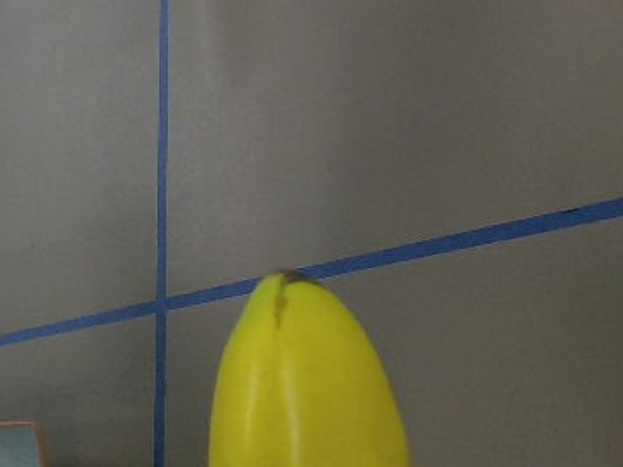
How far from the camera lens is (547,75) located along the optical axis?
1.551 feet

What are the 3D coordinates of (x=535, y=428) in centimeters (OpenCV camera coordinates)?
(11.8, 10.3, 43.0)

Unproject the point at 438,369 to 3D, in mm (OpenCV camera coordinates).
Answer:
(73, 79, 468)

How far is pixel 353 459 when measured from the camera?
0.145m

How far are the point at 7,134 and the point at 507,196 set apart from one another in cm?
52.5

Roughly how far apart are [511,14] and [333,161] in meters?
0.144

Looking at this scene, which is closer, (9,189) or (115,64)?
(115,64)

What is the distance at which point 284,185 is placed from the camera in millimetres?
564

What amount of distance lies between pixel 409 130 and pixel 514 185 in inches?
3.23

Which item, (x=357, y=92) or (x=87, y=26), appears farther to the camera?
(x=87, y=26)

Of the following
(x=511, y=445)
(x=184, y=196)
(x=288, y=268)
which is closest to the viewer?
(x=511, y=445)

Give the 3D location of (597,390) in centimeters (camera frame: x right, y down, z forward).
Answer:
(14.5, 8.0, 41.7)

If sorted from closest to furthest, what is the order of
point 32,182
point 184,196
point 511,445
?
point 511,445, point 184,196, point 32,182

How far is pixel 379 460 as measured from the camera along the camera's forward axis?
14.8cm

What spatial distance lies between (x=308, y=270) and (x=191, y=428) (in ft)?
0.471

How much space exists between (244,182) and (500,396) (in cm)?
24.4

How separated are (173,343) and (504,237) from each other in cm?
25.8

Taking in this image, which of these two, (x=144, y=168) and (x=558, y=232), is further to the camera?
(x=144, y=168)

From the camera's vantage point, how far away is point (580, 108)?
0.457 meters

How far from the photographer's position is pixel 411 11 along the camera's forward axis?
53.7cm

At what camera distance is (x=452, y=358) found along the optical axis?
465 millimetres

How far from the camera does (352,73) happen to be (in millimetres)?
553

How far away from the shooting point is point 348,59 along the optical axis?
0.557m
